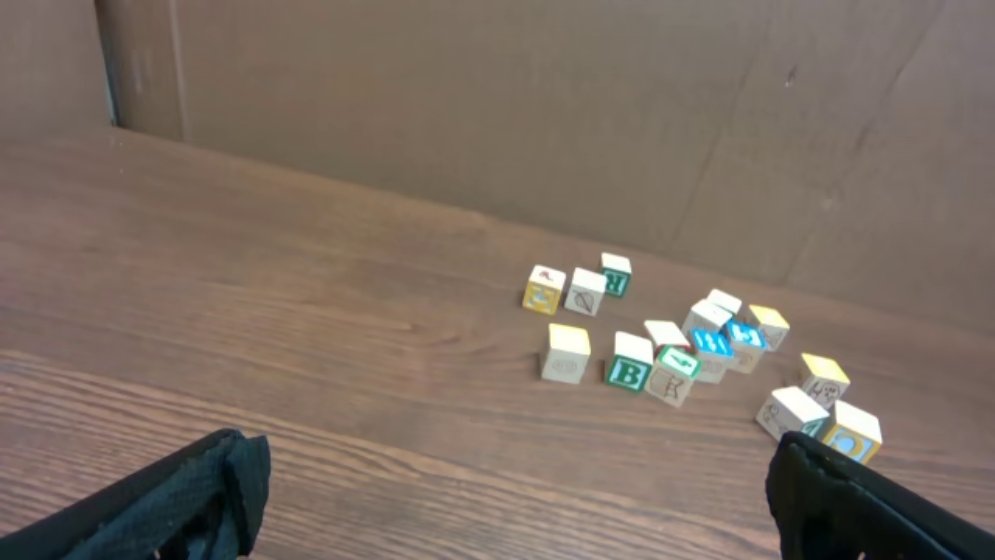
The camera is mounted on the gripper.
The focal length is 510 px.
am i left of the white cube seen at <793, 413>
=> Yep.
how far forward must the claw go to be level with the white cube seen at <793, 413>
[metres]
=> 0.21 m.
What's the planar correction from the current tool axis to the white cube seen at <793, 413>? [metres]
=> 0.21 m to the right / 0.17 m down.
